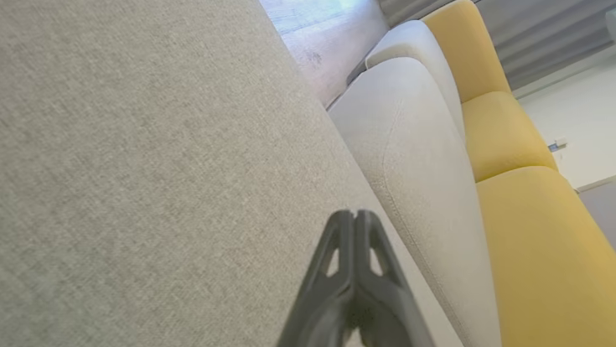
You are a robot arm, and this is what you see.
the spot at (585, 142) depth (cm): 206.1
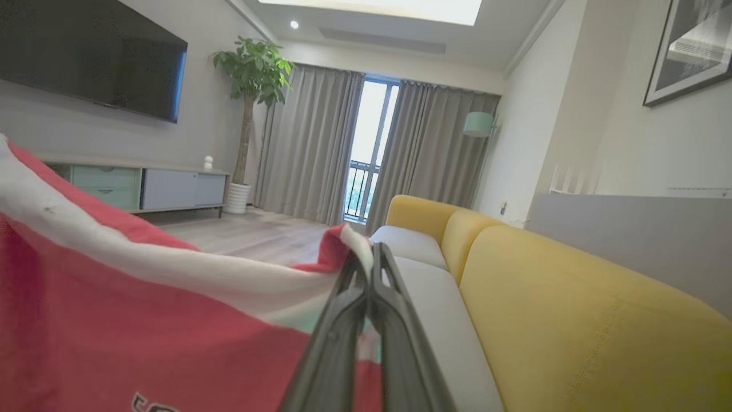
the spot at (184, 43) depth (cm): 235.8
